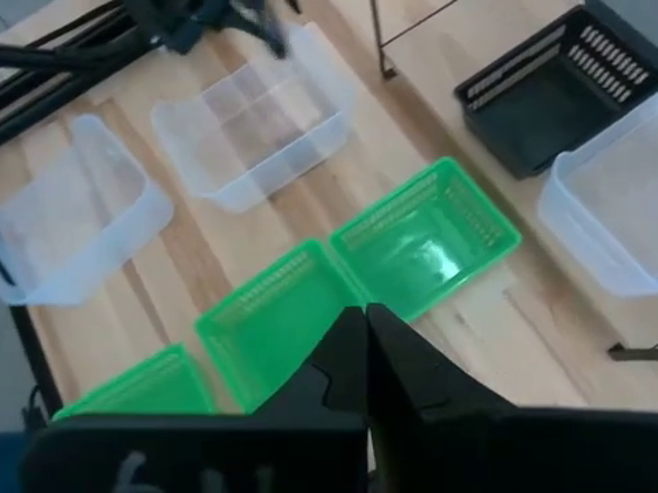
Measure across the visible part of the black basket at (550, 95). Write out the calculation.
Actual size ≈ 15.6 cm
Opposite edges: (483, 140), (625, 42)
Size in the image = √((625 − 483)² + (140 − 42)²) = 173 px
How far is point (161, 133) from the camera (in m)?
0.546
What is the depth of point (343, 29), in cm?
57.4
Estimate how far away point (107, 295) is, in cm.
53.1
